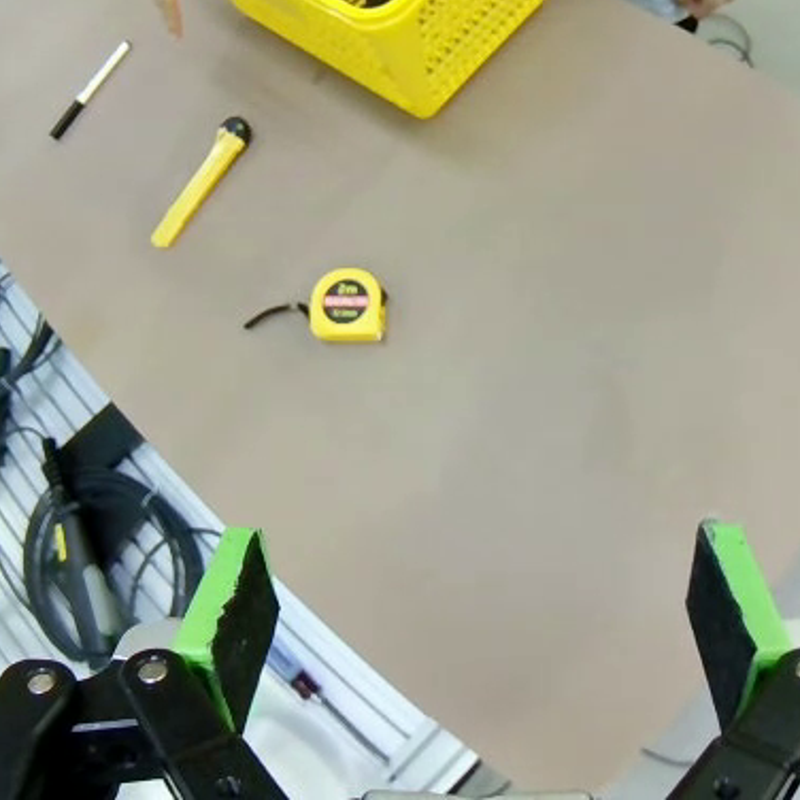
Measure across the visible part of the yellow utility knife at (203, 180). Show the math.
True size ≈ 14.2 cm
Edges: (159, 248), (243, 122)
Size in the image = √((243 - 159)² + (248 - 122)²) = 151 px
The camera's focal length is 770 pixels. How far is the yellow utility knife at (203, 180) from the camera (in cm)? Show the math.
Depth = focal length · true size / size in the image = 770 · 14.2 / 151 = 72.4 cm
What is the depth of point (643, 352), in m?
0.58
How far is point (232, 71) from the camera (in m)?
0.75
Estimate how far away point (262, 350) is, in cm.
63.2
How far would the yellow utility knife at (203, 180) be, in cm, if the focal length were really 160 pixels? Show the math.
Depth = focal length · true size / size in the image = 160 · 14.2 / 151 = 15.0 cm
